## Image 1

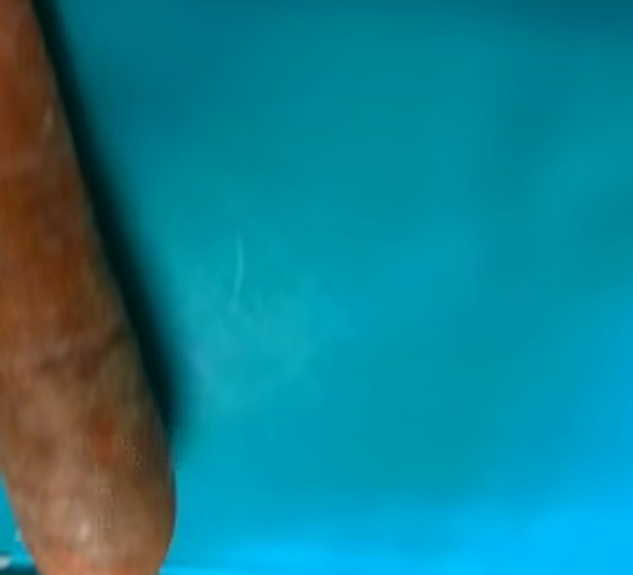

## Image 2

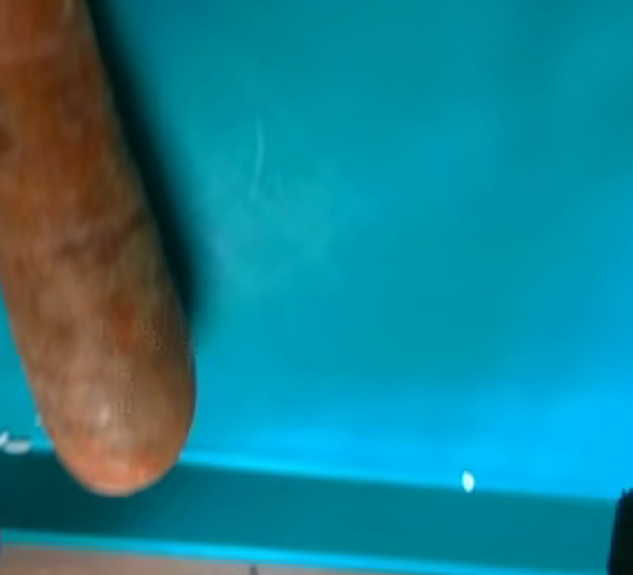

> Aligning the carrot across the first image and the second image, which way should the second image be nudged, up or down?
down
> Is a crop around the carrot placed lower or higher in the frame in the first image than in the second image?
lower
